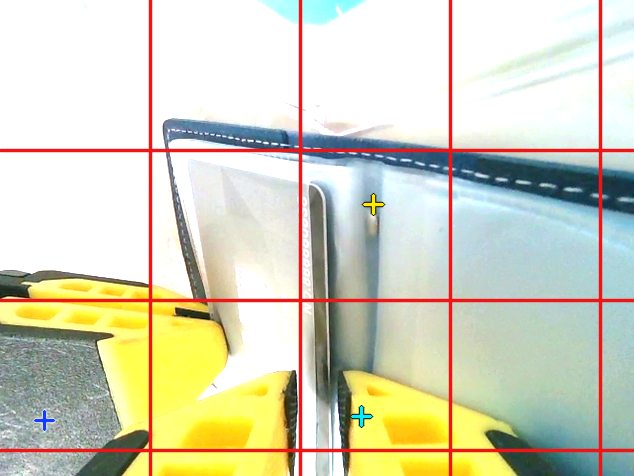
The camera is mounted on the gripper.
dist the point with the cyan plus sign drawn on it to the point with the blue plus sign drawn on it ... 0.079 m
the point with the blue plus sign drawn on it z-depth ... 0.093 m
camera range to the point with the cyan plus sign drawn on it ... 0.069 m
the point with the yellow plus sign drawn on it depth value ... 0.075 m
